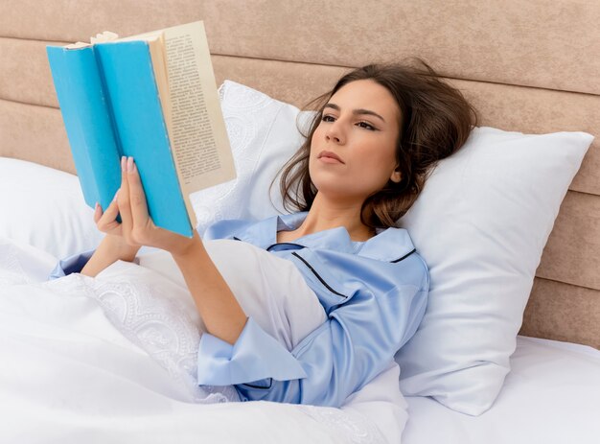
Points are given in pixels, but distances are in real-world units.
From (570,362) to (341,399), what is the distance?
1.69 ft

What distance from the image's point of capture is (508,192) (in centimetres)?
138

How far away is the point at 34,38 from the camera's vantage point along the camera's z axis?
2.25 metres

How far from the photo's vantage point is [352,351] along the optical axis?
1.23 meters

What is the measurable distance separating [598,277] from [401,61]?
63 centimetres

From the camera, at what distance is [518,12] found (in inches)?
58.4

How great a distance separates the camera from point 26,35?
225 centimetres

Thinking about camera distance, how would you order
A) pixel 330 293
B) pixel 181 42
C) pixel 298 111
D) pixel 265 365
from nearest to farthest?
pixel 181 42 < pixel 265 365 < pixel 330 293 < pixel 298 111

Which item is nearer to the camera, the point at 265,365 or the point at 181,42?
the point at 181,42

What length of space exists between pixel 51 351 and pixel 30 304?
0.16 meters

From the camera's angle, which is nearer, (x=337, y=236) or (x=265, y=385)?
(x=265, y=385)

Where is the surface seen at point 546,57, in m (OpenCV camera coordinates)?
(0.51, -0.34, 1.47)

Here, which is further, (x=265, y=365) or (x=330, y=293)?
(x=330, y=293)

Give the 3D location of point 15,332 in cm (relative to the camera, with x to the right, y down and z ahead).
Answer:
(-39, 15, 99)

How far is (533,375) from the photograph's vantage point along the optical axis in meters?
1.39

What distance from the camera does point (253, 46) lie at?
1849mm

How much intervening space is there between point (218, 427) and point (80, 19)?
1555 mm

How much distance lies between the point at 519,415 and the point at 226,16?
1.21m

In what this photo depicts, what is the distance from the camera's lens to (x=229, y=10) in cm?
186

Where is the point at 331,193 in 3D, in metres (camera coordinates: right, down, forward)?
(0.06, -0.06, 1.49)

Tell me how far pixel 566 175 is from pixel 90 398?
97cm

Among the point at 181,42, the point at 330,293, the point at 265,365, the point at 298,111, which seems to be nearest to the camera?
the point at 181,42

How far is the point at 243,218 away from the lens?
1.70 meters
